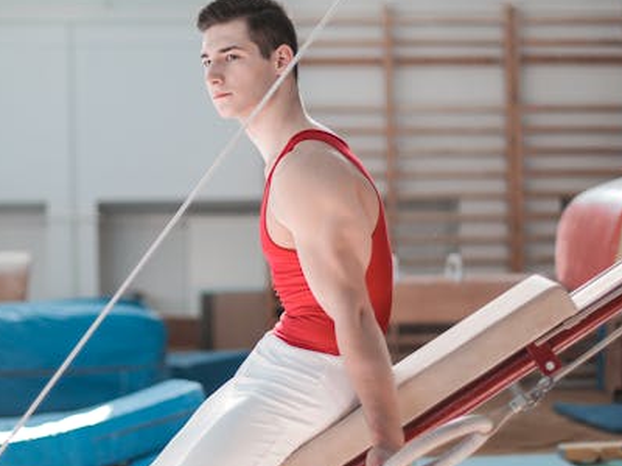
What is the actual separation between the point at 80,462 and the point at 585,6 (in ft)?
18.1

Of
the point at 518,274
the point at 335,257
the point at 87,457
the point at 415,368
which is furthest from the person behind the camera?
the point at 518,274

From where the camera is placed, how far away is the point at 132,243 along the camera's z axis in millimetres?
8497

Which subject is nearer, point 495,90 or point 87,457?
point 87,457

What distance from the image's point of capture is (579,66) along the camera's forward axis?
28.0 feet

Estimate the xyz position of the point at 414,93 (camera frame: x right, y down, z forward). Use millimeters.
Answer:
(754, -1018, 8443)

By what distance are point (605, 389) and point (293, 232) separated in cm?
609

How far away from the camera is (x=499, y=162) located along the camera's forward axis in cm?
847

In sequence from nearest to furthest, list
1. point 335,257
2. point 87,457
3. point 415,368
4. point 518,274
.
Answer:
point 335,257 → point 415,368 → point 87,457 → point 518,274

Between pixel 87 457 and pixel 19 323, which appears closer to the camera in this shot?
pixel 87 457

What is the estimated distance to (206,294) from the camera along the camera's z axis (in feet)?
26.8

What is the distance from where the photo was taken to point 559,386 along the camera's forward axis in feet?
26.0

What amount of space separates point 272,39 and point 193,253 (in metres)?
6.44

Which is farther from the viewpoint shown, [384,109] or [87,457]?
[384,109]

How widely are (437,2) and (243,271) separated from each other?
2.42 m

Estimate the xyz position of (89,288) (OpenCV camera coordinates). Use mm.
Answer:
(-1573, 392, 8127)

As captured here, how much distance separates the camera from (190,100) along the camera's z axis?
823 cm

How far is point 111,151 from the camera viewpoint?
8.19 meters

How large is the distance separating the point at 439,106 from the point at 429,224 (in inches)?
34.5

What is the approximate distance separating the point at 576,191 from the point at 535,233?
44cm

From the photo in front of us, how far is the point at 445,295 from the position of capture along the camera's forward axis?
6671 mm

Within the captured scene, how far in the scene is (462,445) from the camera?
6.67 ft

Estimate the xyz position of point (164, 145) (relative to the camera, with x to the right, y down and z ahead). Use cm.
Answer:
(-105, -63, 821)
